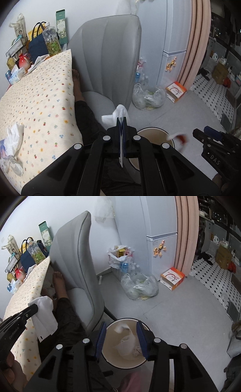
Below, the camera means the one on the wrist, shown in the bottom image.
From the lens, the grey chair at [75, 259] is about 26.9 cm away.
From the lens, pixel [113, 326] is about 45.0 cm away.
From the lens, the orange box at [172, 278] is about 90.8 cm away.
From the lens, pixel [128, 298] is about 100.0 cm away.
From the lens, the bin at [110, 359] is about 36.2 cm away.
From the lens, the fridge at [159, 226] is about 52.9 cm away.
